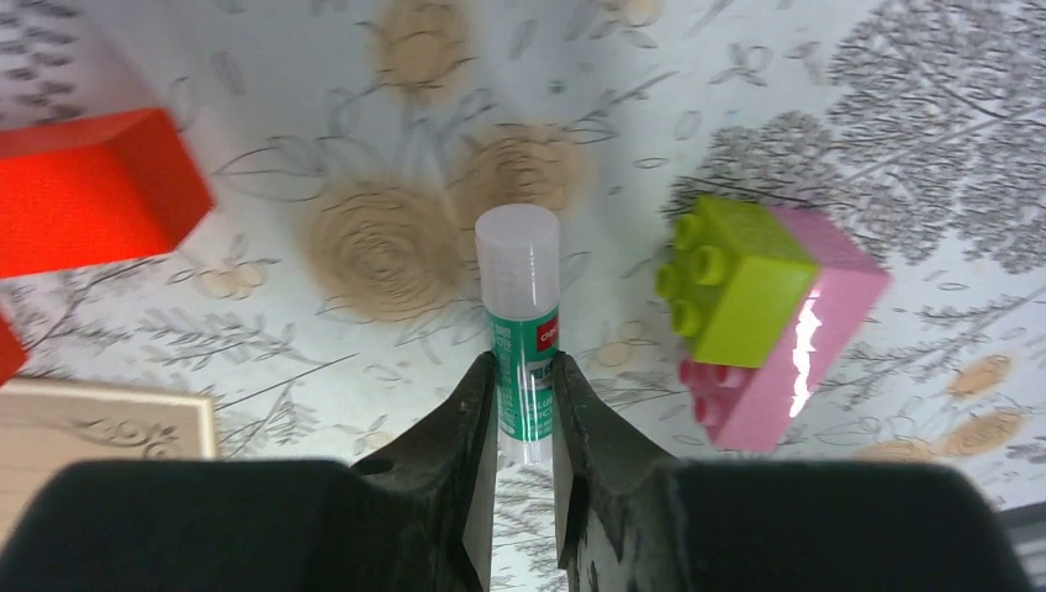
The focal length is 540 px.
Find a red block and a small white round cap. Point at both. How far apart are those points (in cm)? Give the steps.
Red block: at (102, 190), depth ≈ 10.3 cm
Small white round cap: at (517, 228), depth ≈ 12.2 cm
Difference in the image plane ≈ 8.1 cm
Depth difference = 12.2 - 10.3 = 1.9 cm
Distance = √(difference in the image plane² + depth difference²) = √(8.1² + 1.9²) = 8.3 cm
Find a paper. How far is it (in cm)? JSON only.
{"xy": [70, 422], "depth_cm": 17.3}
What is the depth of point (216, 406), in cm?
17.5
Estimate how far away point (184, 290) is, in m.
0.147
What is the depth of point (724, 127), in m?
0.131
